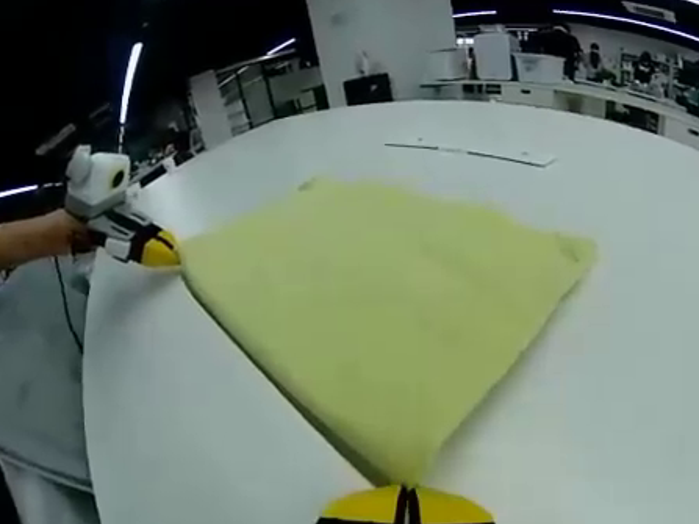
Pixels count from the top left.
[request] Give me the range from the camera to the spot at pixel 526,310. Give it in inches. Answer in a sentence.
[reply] Relative to the camera, the spot at pixel 526,310 sits at a depth of 6.5 in.
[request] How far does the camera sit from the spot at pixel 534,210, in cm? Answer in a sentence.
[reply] Seen from the camera, the spot at pixel 534,210 lies at a depth of 27.5 cm.
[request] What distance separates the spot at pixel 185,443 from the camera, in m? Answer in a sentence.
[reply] Seen from the camera, the spot at pixel 185,443 lies at a depth of 0.155 m.
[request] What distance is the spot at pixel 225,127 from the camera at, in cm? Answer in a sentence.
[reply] The spot at pixel 225,127 has a depth from the camera of 555.8 cm.
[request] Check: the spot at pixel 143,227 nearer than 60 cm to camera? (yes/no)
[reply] Yes
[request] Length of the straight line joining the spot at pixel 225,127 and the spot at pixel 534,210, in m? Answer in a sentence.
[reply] The vector from the spot at pixel 225,127 to the spot at pixel 534,210 has a length of 6.380 m.
